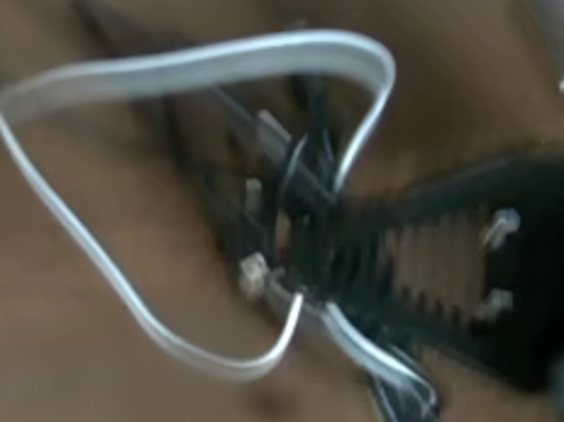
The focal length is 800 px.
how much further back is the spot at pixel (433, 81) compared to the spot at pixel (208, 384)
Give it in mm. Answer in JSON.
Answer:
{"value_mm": 138}
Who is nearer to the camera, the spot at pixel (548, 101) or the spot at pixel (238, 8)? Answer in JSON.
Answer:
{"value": "spot at pixel (238, 8)"}
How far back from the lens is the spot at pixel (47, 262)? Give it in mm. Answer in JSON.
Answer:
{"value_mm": 359}
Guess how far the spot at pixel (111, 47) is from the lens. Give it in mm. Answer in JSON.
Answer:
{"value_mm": 412}
